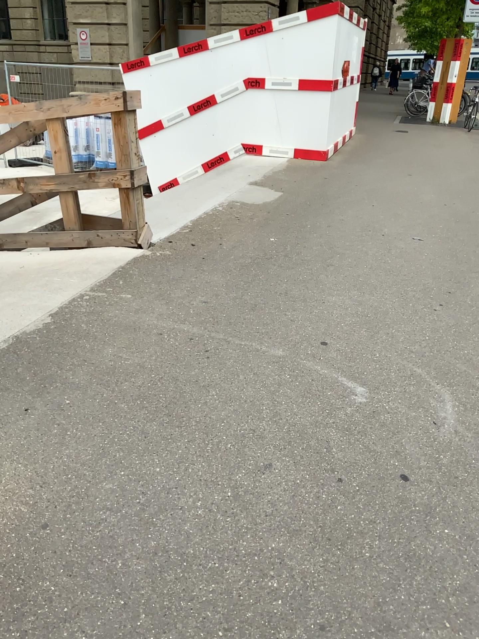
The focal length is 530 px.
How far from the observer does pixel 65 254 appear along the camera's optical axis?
3.99 metres

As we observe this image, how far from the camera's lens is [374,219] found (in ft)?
16.3

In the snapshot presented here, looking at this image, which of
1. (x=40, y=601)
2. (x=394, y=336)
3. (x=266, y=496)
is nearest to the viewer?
(x=40, y=601)

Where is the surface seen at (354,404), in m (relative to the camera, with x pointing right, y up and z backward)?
(0.50, -0.38, -2.35)

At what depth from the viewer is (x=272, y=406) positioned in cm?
231

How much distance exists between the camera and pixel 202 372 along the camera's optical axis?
2.54m

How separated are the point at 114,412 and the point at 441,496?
131 centimetres

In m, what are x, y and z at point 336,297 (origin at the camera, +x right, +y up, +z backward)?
(0.62, 0.13, -3.40)

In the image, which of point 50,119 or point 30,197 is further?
point 30,197

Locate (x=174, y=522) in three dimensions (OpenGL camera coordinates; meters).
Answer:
(-0.21, -0.66, -1.72)

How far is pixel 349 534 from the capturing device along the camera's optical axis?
5.58 feet

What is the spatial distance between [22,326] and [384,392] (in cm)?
191

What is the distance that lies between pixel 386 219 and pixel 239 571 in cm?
404

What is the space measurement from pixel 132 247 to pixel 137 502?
8.70 ft

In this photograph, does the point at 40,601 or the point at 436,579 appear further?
the point at 436,579

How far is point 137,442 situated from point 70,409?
1.20 ft

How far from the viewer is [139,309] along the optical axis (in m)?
3.11

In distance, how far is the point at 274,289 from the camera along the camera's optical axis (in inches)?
136

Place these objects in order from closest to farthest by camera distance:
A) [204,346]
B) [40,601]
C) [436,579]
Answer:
[40,601], [436,579], [204,346]

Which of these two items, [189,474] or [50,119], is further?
[50,119]

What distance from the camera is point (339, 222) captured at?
485cm

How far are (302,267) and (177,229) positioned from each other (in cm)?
123

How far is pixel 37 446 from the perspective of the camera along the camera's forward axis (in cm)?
201
